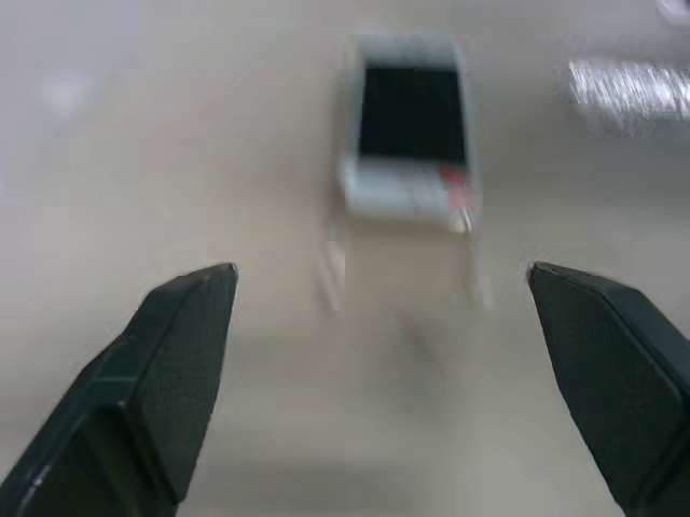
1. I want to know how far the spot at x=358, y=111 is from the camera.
Close to 19.9cm.
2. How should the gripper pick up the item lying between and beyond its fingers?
Close the fingers gently on its opposite sides so it isn't crushed or knocked away.
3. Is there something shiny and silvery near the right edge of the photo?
Yes, a shiny silvery object is near the upper right edge.
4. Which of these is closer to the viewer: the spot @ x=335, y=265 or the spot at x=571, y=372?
The spot at x=571, y=372 is closer to the camera.
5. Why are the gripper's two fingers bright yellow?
They aren't yellow; they're dark, nearly black.
